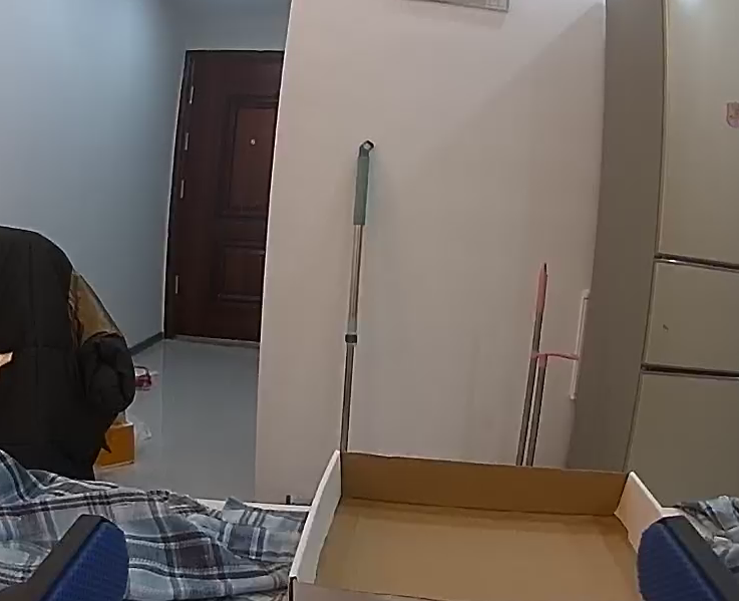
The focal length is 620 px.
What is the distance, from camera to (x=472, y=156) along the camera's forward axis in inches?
67.20

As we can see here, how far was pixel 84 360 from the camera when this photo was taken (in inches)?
53.62

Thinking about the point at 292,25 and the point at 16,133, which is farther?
the point at 16,133

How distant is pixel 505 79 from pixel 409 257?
594 millimetres

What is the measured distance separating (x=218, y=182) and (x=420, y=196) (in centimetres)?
292.4

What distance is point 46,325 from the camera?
4.302 ft

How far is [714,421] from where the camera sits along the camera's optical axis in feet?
4.181

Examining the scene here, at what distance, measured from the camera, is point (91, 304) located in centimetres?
140.5

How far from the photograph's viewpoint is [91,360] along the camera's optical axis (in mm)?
1364

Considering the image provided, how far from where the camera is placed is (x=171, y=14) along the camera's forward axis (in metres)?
3.863

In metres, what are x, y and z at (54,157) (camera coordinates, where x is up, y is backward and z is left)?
(0.704, -2.626, 1.503)

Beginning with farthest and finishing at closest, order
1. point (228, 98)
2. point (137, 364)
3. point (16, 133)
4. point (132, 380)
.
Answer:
point (228, 98) > point (137, 364) > point (16, 133) > point (132, 380)

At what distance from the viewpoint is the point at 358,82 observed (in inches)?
66.87

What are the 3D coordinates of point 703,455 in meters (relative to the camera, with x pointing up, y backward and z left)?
(-0.359, -1.285, -0.798)

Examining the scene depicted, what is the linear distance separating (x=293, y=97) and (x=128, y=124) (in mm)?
2194

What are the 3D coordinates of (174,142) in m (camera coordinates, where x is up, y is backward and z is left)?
(1.177, -4.314, 1.437)

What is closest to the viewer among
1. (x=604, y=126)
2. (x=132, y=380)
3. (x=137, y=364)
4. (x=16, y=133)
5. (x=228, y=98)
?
(x=132, y=380)

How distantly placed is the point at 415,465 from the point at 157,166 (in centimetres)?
405.5

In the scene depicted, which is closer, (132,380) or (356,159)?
(132,380)

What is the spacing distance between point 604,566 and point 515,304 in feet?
4.551

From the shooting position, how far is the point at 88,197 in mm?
3057

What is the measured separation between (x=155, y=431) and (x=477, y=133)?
6.062ft
